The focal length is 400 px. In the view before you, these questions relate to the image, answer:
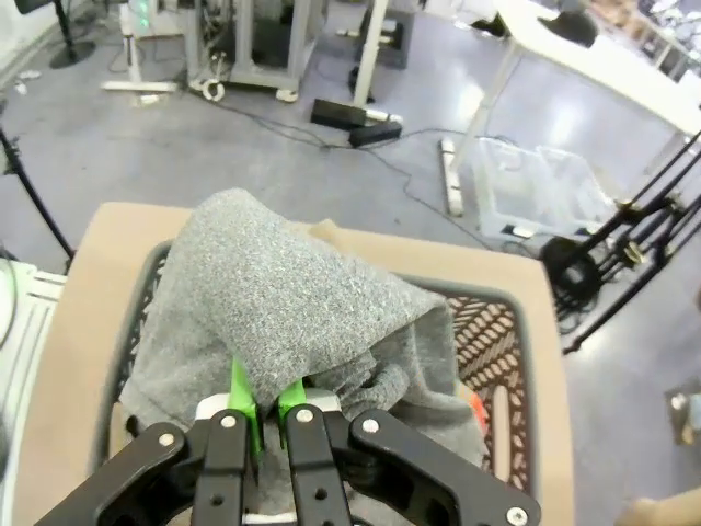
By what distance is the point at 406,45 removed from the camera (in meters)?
2.170

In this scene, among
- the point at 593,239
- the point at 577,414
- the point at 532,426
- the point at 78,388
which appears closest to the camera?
the point at 532,426

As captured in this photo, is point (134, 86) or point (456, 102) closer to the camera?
point (134, 86)

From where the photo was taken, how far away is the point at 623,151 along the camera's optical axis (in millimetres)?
2424

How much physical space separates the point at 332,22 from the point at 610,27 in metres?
4.777

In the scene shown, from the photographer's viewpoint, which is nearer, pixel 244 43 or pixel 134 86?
pixel 244 43

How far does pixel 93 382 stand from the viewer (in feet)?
1.096

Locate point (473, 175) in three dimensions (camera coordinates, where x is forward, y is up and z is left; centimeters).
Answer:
(188.1, 47.5, -61.6)

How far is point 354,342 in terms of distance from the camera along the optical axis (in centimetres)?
12.2

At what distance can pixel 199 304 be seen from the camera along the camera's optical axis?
0.464 ft

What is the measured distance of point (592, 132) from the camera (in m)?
2.442

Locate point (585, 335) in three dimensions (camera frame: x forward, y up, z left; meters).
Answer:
(1.285, -0.237, -0.870)

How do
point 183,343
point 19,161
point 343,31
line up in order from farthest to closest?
point 343,31 > point 19,161 > point 183,343

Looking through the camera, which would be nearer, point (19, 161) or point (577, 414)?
point (19, 161)

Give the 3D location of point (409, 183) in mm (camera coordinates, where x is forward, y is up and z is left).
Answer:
(1760, 397, -268)

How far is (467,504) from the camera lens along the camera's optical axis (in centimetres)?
7.2

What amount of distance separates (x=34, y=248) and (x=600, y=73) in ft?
7.188

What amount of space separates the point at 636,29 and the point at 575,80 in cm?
299.2

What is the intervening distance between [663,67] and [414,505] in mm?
6390

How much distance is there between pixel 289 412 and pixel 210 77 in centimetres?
206.2

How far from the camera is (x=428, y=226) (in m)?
1.653

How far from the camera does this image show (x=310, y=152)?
69.22 inches

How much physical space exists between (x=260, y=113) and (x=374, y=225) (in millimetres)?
840
